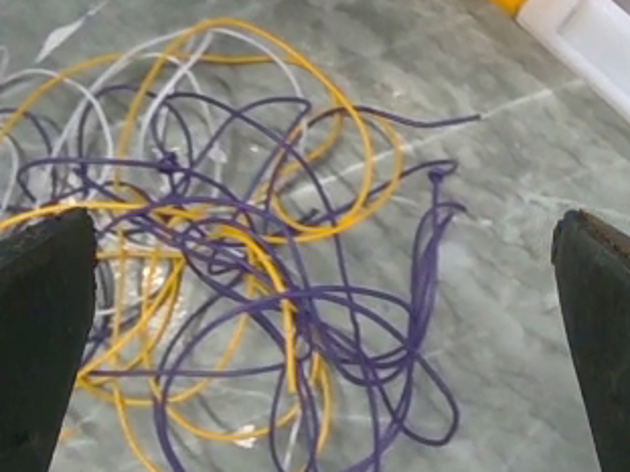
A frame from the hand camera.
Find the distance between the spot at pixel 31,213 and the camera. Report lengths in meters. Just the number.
0.320
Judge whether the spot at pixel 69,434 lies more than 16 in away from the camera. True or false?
False
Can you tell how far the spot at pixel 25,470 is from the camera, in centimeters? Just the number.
12.4
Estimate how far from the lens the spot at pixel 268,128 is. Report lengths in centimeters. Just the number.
31.5
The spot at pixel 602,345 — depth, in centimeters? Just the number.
12.3
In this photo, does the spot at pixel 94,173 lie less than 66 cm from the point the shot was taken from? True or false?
True
